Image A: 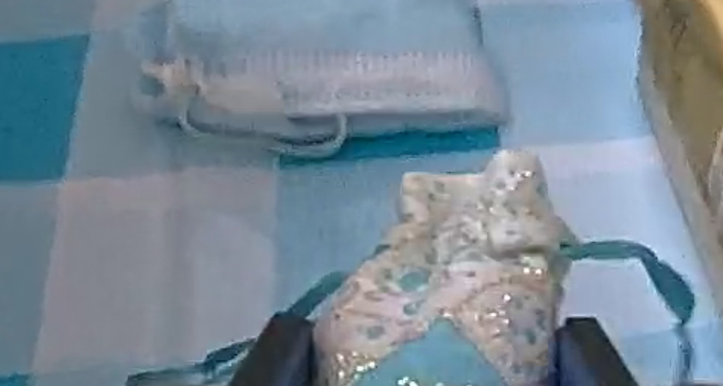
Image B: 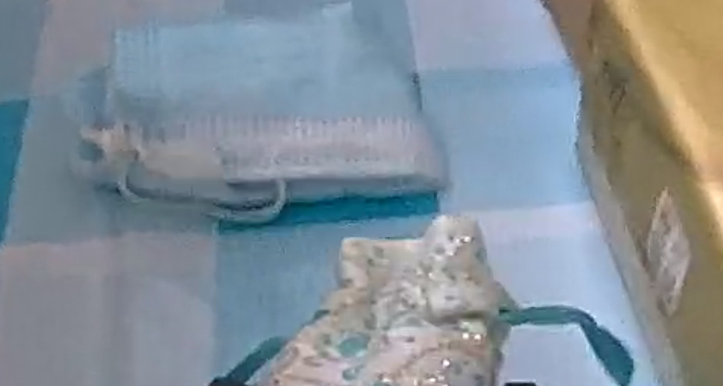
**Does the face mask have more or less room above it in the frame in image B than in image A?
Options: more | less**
more

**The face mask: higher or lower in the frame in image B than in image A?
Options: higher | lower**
lower

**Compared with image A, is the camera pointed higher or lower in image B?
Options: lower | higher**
higher

